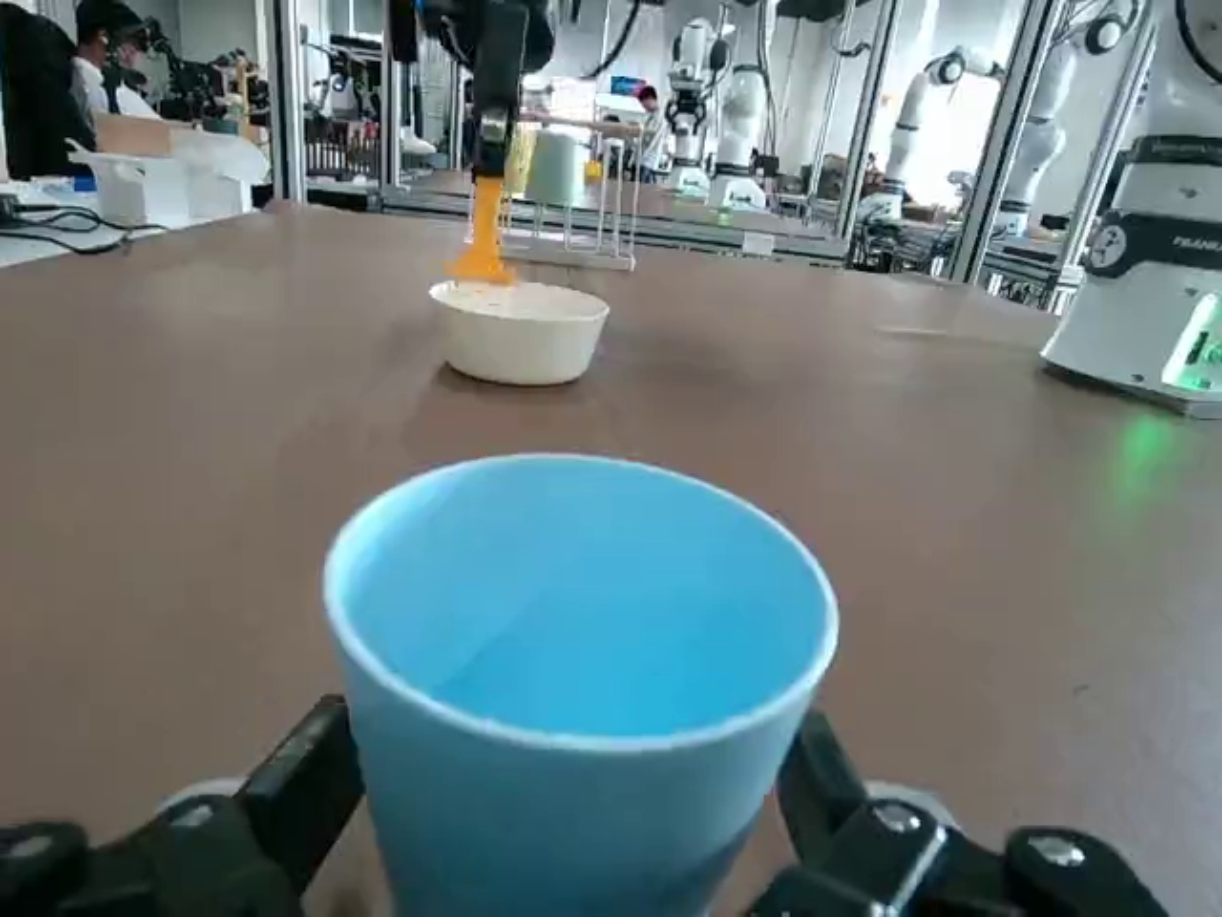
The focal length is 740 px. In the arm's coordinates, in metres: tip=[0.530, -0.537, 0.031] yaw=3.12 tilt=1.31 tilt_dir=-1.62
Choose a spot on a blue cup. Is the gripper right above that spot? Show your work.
Blue cup: pixel (587, 644)
Going straight down, the gripper lands at: (575, 709)
Gap right in the image ~ 0.001 m
Gap up in the image ~ 0.004 m
Image right, in the arm's axes = (cos(yaw), sin(yaw)) = (cos(3.12), sin(3.12)) = (-1.000, 0.022)
Image up, in the arm's axes = (-sin(yaw), cos(yaw)) = (-0.022, -1.000)
Move = gap right * image right + gap up * image up = 0.001 * (-1.000, 0.022) + 0.004 * (-0.022, -1.000) = (-0.001, -0.004) m
New position = tip + move = (0.530, -0.537) + (-0.001, -0.004) = (0.529, -0.541) m
Length of the move = sqrt((-0.001)**2 + (-0.004)**2) = 0.004 m
Lined up (within 0.02 m)? 0.004 < 0.02, so yes
